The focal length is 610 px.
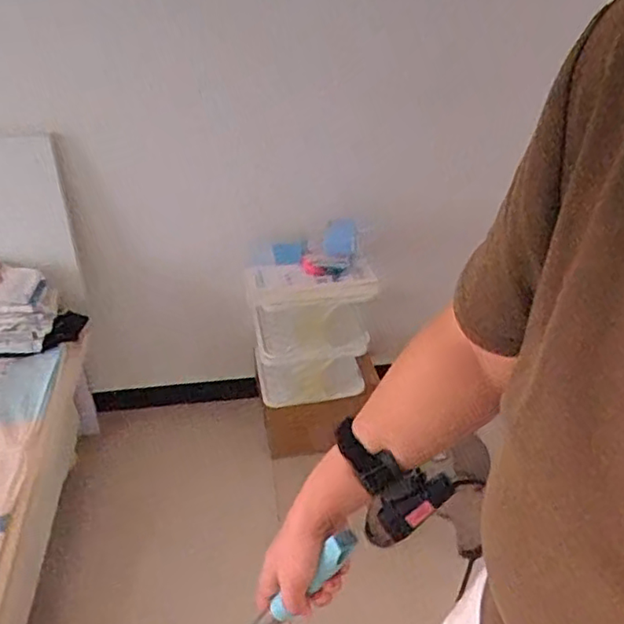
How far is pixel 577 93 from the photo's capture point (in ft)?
0.80

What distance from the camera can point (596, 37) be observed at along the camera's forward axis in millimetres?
243

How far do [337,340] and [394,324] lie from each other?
15.8cm

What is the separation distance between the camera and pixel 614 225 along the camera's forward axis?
0.23 m

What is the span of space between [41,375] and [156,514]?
1.487 ft

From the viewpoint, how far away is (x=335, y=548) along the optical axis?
515mm

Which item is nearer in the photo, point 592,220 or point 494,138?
point 592,220

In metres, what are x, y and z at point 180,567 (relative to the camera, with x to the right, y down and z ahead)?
(-0.328, 0.635, 1.525)

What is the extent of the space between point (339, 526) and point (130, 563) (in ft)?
3.70

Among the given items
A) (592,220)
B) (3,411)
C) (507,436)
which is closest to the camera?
(592,220)

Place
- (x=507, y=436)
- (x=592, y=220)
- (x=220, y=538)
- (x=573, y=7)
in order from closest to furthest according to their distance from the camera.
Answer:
1. (x=592, y=220)
2. (x=507, y=436)
3. (x=573, y=7)
4. (x=220, y=538)

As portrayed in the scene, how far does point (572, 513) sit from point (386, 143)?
1204mm

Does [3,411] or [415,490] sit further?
[3,411]

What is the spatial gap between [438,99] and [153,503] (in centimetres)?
118.2

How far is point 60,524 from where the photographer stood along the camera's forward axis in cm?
144.5

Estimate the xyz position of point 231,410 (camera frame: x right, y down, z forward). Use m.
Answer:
(-0.243, 0.298, 1.848)

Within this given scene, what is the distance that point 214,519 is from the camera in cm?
160.2

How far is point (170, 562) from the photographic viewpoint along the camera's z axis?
4.963 feet

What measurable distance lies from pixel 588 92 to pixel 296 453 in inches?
59.98

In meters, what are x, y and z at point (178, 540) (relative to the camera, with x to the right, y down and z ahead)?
(-0.338, 0.577, 1.546)

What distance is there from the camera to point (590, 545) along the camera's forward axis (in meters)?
0.22

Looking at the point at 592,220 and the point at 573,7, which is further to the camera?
the point at 573,7

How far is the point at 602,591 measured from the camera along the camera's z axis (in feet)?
0.72
